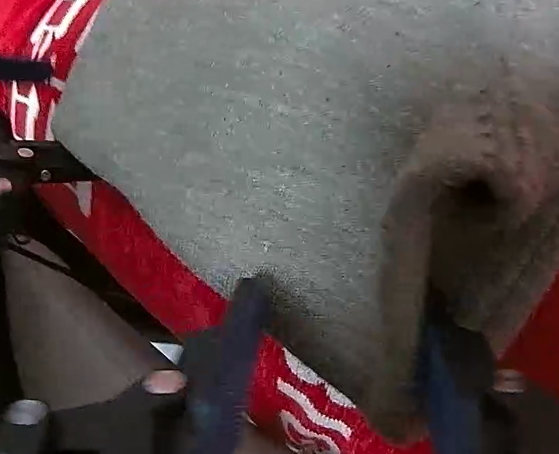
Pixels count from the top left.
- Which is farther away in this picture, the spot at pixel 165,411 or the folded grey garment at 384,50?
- The folded grey garment at 384,50.
